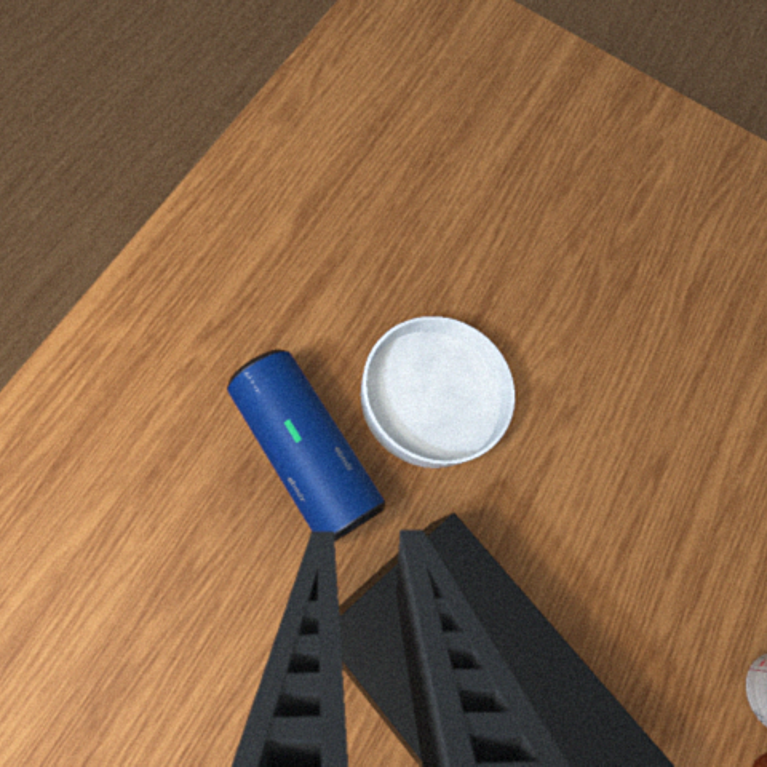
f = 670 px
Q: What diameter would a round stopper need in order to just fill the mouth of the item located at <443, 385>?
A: ~11.0 centimetres
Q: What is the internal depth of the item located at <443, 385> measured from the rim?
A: ~2.0 centimetres
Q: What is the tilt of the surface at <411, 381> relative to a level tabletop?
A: ~0°
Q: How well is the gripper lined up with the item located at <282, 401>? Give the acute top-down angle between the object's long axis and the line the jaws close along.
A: ~59°
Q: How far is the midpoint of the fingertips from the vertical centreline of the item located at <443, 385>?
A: ~18.4 centimetres
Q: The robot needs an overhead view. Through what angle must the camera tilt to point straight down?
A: ~22°
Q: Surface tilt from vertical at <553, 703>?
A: ~90°
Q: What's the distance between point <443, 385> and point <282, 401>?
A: ~13.8 centimetres
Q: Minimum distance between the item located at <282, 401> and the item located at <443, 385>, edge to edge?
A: ~2.5 centimetres
